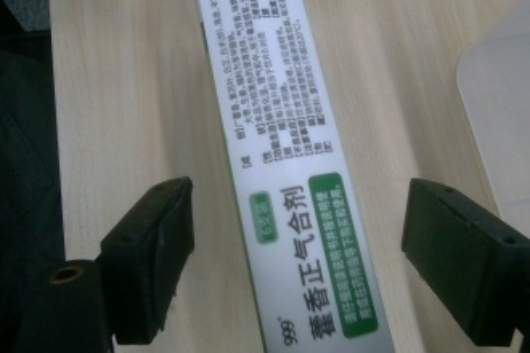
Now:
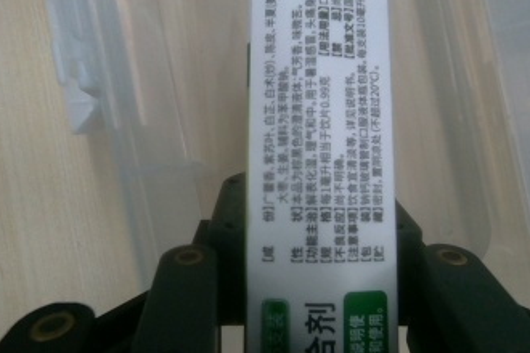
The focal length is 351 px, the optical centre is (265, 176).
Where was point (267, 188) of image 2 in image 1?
moved
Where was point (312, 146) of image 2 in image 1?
moved
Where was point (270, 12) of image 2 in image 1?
moved
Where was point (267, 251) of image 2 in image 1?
moved
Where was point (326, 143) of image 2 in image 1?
moved
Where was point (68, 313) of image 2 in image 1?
on the gripper
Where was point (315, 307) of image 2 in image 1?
moved
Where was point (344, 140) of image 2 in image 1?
moved
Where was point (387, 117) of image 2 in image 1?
moved
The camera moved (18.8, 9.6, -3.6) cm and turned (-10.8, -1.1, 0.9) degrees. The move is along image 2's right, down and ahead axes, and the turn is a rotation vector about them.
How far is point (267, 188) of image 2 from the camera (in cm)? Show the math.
Same point in image 1: it moved, so can't triangulate
Depth ~ 6.9 cm
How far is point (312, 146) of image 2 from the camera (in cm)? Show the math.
Same point in image 1: it moved, so can't triangulate
Depth ~ 7.0 cm
